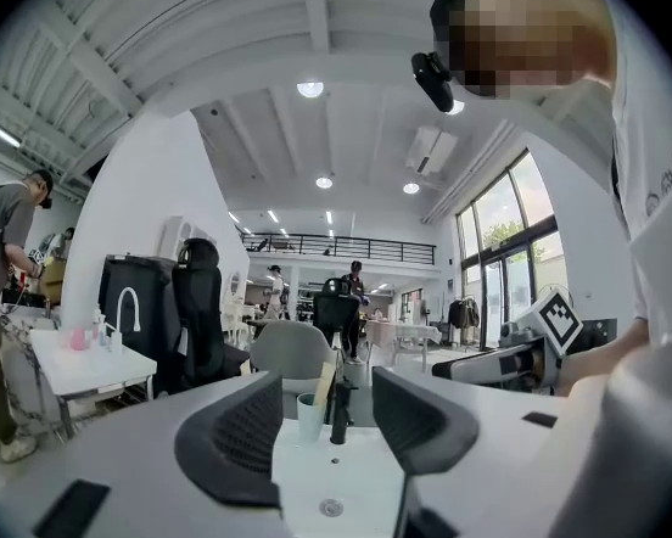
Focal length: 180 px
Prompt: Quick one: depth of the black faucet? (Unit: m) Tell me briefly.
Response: Estimated at 0.40 m.

